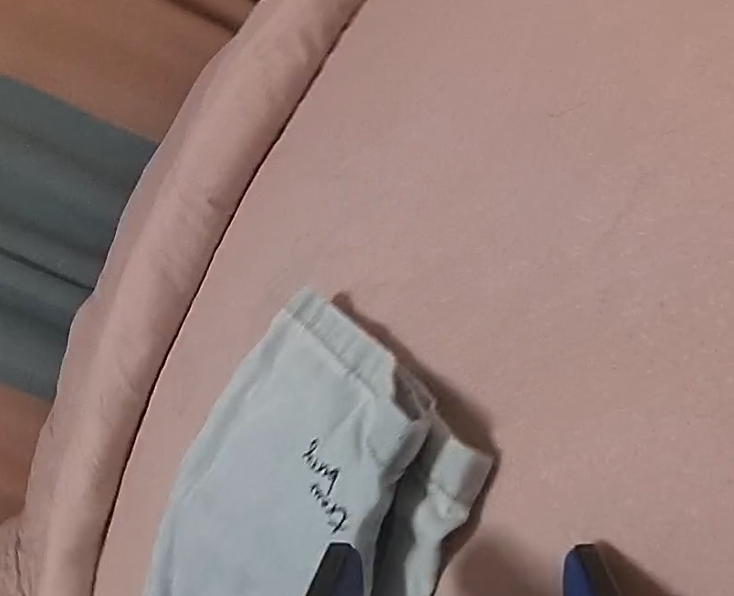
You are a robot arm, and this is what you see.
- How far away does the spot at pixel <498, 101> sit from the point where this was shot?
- 9.6 inches
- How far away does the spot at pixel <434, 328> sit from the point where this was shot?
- 8.0 inches
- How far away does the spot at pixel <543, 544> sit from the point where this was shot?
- 4.9 inches
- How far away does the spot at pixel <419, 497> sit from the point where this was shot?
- 6.1 inches
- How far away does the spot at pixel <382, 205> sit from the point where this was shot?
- 11.5 inches
